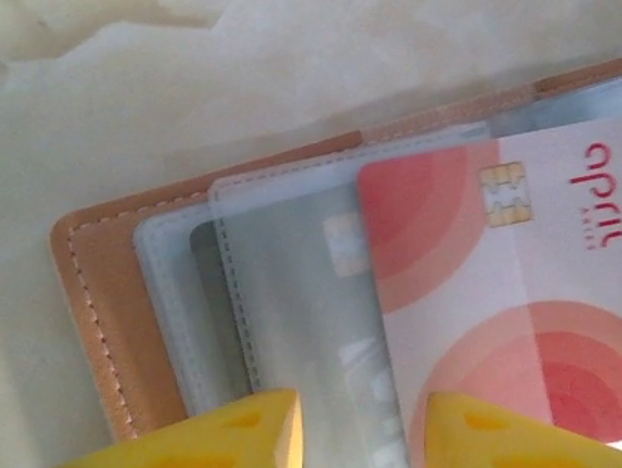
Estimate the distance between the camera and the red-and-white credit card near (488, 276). Looking through the camera, the red-and-white credit card near (488, 276) is about 107 mm away.
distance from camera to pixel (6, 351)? The depth of pixel (6, 351) is 99 mm.
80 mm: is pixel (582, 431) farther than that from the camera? yes
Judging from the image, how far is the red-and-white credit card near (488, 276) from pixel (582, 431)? The segment joining the red-and-white credit card near (488, 276) and pixel (582, 431) has a length of 35 mm.
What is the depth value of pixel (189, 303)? Judging by eye, pixel (189, 303) is 98 mm from the camera.
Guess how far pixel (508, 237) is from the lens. The distance between the lens and pixel (508, 237) is 106 mm.
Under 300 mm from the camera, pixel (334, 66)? yes
